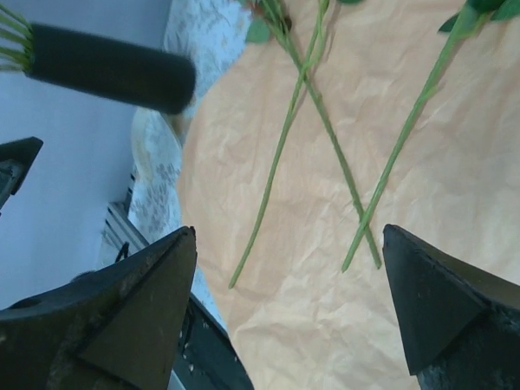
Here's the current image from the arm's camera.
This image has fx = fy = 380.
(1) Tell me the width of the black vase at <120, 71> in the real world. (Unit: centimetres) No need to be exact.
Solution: 8
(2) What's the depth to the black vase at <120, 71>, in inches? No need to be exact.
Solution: 20
